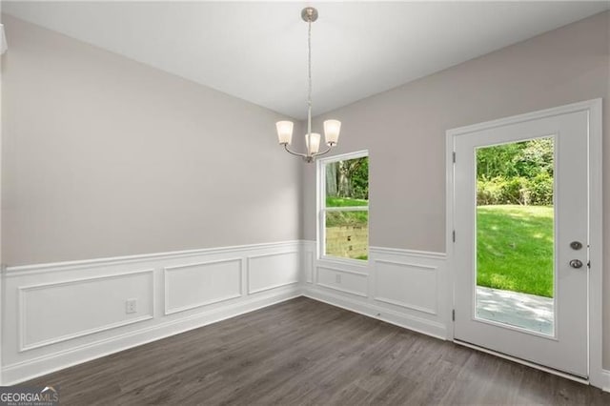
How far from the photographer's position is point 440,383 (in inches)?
82.0

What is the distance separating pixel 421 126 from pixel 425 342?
7.37 ft

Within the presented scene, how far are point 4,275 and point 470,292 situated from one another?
12.8 feet

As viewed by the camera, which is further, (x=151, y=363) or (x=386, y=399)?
(x=151, y=363)

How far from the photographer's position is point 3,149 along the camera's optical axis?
80.8 inches

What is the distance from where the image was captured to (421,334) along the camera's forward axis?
290cm

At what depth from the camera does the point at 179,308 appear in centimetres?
297

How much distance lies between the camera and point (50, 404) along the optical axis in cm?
190

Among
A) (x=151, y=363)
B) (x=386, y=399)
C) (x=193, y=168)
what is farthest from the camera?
(x=193, y=168)

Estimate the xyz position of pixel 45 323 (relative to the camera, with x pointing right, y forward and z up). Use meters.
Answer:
(-2.09, 2.22, -0.97)

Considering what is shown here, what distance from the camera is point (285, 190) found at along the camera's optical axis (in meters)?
4.11

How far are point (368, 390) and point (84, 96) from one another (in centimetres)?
335

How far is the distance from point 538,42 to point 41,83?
410cm

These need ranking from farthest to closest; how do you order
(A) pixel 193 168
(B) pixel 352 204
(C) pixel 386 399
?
(B) pixel 352 204 > (A) pixel 193 168 > (C) pixel 386 399

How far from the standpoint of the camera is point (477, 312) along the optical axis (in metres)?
2.61

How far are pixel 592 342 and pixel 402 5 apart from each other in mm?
2845

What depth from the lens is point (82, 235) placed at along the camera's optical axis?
240 cm

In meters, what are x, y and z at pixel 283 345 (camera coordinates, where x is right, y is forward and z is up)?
(-0.21, 2.69, -1.39)

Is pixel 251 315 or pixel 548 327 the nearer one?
pixel 548 327

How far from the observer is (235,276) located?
3484 millimetres

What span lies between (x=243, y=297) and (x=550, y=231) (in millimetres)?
3234

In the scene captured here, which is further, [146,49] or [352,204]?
[352,204]

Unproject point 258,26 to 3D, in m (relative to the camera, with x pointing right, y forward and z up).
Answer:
(-0.37, 2.22, 1.43)
